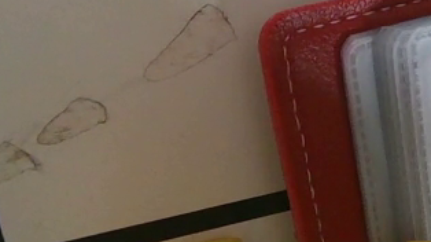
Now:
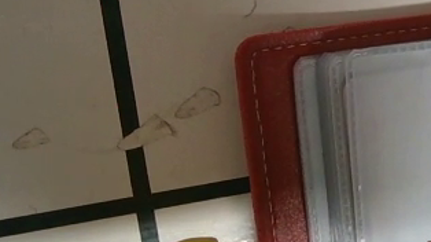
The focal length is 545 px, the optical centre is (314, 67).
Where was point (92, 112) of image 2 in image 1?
out of view
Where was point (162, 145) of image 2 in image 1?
[20, 184]
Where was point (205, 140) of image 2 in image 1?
[87, 175]
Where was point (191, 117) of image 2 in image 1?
[63, 142]
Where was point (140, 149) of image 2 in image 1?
out of view
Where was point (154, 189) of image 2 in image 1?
out of view
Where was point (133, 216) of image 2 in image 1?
out of view
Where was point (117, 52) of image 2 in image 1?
out of view
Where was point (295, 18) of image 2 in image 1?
out of view
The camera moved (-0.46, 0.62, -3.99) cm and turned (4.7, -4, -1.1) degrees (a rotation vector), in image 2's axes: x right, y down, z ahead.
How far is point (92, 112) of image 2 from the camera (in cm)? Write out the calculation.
Match in image 1: out of view, so can't triangulate
Depth ≈ 11.8 cm
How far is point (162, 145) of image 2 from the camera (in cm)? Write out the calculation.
Match in image 1: (20, 184)
Lens distortion: small
Without the rotation = (20, 184) rotated by (-4.7, 4, 1.1) degrees = (59, 221)
Parallax in x = 59 − 162 = -103 px
Pixels from centre = 59 − 314 = -255 px
Depth = (focal length × move right − pixels from centre × move ahead) ÷ parallax = (545 × (-0.46) − (-255) × (-3.99)) ÷ (-103) = (-250.7 − 1017.45) ÷ (-103) = -1268.15 ÷ (-103) = 12.3 cm
